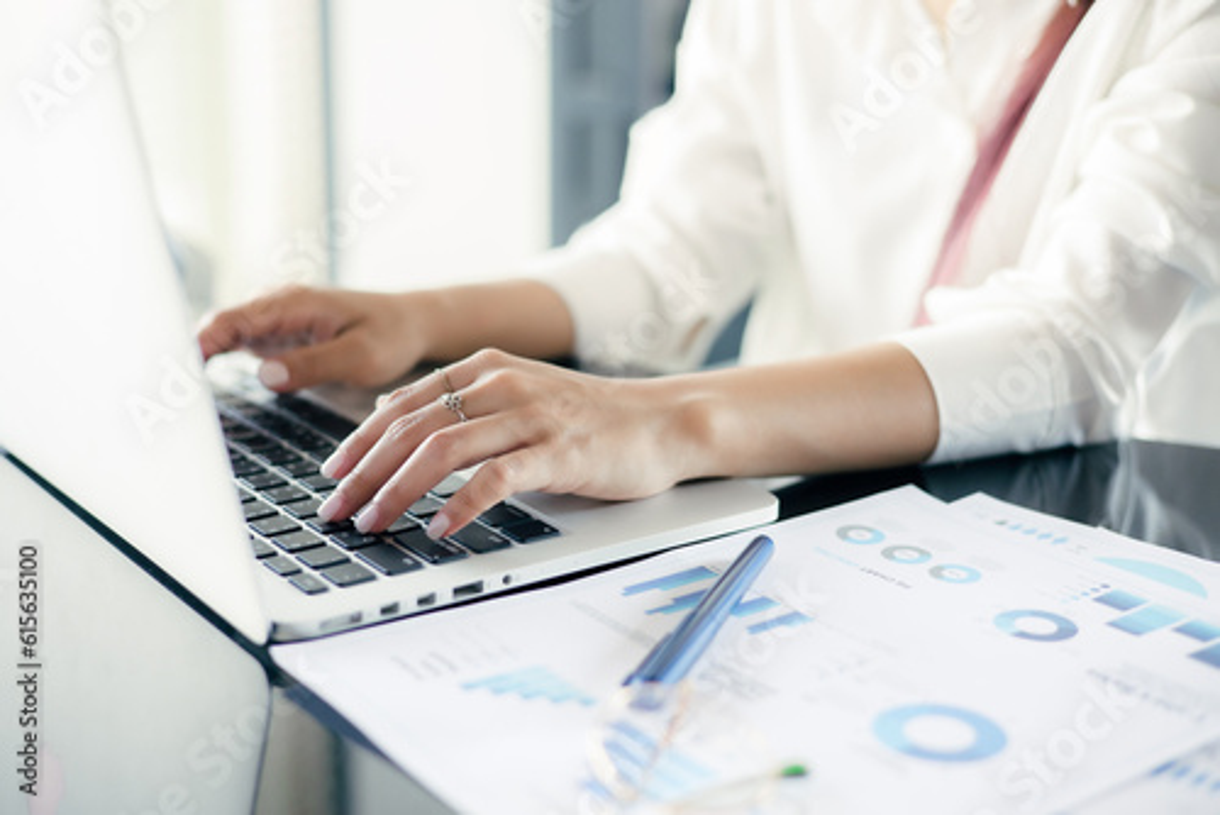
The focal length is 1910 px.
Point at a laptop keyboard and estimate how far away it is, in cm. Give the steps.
Location: (301, 489)
Opposite edges: (230, 459), (550, 538)
Apparent span = √((550 − 230)² + (538 − 459)²) = 330 px
True span ≈ 15.8 cm
Distance from the camera = focal length × true span ÷ apparent span = 1910 × 15.8 ÷ 330 = 91.4 cm
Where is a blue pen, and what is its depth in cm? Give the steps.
Location: (703, 621)
Opposite edges: (633, 684), (769, 540)
Apparent span = √((769 − 633)² + (684 − 540)²) = 198 px
True span ≈ 8.1 cm
Distance from the camera = focal length × true span ÷ apparent span = 1910 × 8.1 ÷ 198 = 78.1 cm
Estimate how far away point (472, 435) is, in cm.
90.9
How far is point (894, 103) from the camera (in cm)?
137.8
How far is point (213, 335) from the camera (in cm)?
118.2
